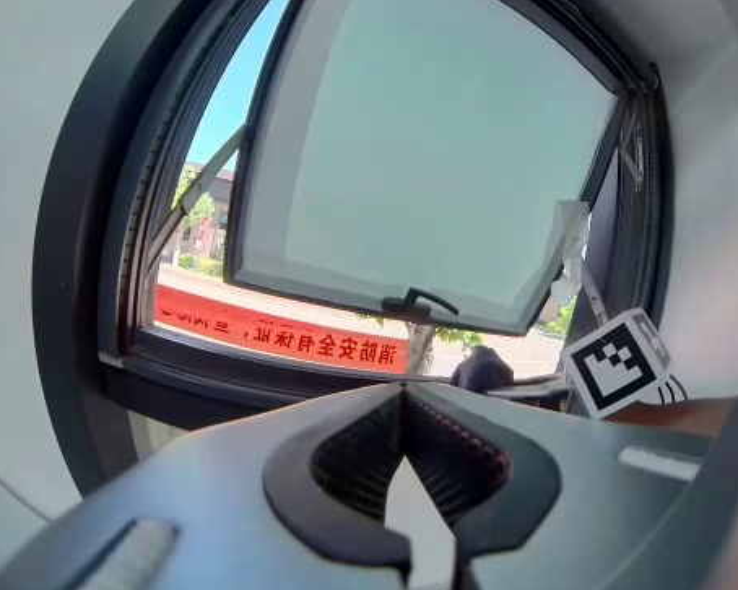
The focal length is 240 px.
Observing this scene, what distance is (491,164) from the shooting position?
1.450 ft

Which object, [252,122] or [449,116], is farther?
[449,116]

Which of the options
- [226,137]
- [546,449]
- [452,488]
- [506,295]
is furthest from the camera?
[506,295]

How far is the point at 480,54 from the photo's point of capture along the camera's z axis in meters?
0.32

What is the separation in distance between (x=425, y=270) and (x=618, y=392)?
1.488 ft

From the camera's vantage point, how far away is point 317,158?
16.53 inches

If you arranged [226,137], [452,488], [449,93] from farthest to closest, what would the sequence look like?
[449,93], [226,137], [452,488]

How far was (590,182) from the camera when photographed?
0.45 meters

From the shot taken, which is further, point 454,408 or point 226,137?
point 226,137

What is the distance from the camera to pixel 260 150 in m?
0.39

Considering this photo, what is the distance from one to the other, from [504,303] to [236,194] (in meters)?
0.69

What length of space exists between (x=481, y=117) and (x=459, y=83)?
85 mm

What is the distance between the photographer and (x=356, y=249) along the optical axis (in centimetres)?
51.4

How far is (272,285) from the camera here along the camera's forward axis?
0.52m

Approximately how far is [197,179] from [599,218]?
879 millimetres

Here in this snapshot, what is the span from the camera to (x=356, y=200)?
1.527ft

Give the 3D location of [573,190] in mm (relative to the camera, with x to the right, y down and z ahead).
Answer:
(531, -266, 474)

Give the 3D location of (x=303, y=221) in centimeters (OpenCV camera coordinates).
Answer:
(-13.5, -14.5, 47.7)

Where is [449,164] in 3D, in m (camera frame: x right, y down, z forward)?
(0.161, -0.267, 0.440)

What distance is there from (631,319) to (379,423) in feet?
0.64

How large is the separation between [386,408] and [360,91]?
1.623 ft

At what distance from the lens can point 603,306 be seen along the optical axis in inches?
16.63

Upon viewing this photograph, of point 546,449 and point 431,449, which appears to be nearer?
point 546,449
